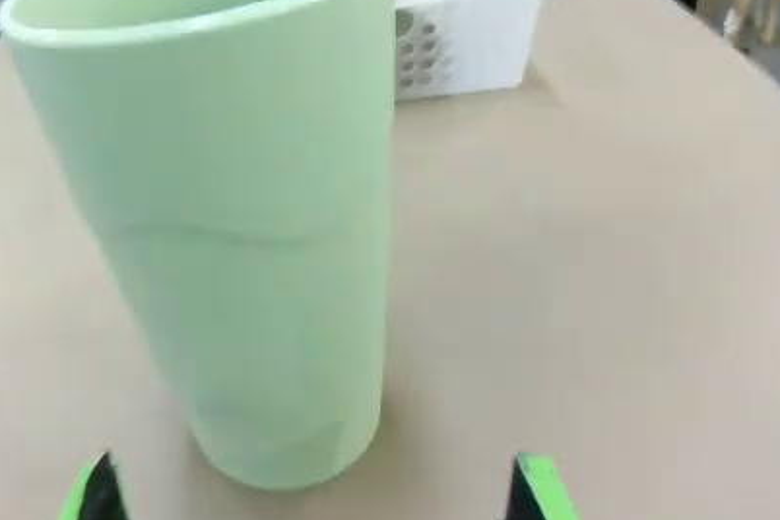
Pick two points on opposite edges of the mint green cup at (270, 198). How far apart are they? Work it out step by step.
Actual size: about 7.1 cm
Opposite edges: (74, 198), (389, 198)
Size in pixels = 389 - 74 = 315 px
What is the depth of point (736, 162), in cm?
32.9
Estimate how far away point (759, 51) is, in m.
2.157
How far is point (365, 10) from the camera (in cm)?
12.5
